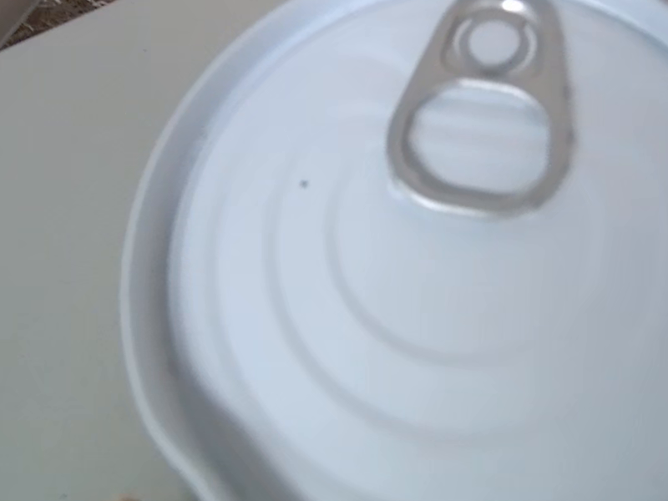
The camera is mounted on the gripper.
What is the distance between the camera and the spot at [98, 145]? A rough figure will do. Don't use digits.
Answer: Sixteen centimetres.
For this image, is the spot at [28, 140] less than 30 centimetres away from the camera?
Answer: Yes.
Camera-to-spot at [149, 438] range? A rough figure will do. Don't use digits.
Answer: Twelve centimetres.
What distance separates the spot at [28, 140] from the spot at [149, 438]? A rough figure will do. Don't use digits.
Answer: Nine centimetres.
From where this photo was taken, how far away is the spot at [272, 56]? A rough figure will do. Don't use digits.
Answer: Twelve centimetres.
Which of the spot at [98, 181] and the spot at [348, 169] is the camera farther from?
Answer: The spot at [98, 181].
